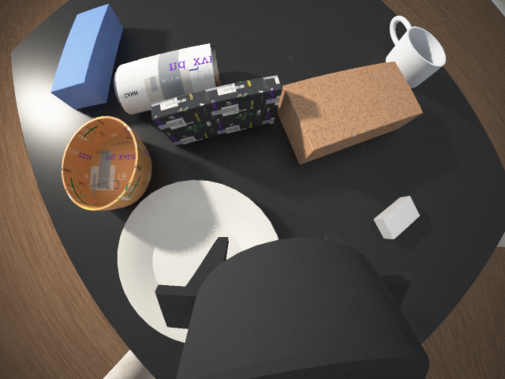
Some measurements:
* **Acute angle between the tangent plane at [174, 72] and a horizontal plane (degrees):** 24
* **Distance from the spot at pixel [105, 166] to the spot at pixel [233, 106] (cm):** 18.6
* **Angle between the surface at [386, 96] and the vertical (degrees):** 90
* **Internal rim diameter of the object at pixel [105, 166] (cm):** 10.1
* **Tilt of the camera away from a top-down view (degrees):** 7
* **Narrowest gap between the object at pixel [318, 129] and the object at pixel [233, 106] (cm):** 0.8
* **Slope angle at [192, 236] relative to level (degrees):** 0
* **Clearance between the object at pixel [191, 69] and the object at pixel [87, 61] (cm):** 4.2
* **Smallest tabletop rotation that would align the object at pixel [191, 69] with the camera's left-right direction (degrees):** 10
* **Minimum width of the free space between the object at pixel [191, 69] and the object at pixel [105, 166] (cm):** 1.7
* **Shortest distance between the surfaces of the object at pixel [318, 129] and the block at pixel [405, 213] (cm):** 8.8
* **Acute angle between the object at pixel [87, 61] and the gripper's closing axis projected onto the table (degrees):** 88
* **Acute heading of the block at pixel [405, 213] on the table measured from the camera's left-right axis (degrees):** 32
